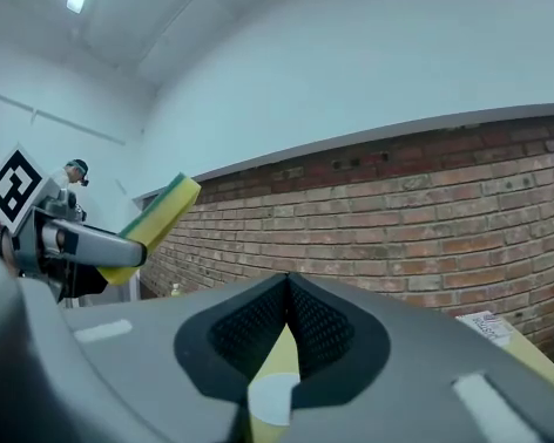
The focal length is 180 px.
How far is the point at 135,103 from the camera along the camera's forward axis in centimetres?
182.4

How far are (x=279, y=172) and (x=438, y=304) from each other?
830mm

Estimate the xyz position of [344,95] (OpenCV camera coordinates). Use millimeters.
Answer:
(244, -454, 515)

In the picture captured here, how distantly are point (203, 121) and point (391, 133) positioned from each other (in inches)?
43.55

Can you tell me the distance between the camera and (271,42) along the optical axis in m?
0.744

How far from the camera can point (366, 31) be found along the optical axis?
443mm

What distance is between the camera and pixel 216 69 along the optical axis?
1043 mm

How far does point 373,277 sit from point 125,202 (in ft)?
8.629

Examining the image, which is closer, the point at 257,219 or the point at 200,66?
the point at 257,219

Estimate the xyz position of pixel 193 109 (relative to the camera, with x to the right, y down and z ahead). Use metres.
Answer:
(-0.675, -0.845, 1.148)

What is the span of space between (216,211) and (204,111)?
693mm

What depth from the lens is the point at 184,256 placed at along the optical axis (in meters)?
1.268

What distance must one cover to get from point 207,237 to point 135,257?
1023mm

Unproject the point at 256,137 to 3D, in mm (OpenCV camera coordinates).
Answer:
(-97, -375, 739)

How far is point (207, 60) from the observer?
1.182 metres

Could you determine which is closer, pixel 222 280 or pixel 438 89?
pixel 438 89

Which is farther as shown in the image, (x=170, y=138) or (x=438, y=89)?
(x=170, y=138)

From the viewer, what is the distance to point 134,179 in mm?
1899

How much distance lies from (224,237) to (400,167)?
3.068ft

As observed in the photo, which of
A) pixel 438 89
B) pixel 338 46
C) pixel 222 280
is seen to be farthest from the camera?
pixel 222 280

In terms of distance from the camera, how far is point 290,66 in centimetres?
65.6

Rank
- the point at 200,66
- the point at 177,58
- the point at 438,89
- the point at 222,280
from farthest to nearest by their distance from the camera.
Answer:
the point at 177,58, the point at 200,66, the point at 222,280, the point at 438,89

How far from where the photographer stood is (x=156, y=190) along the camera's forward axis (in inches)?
54.72
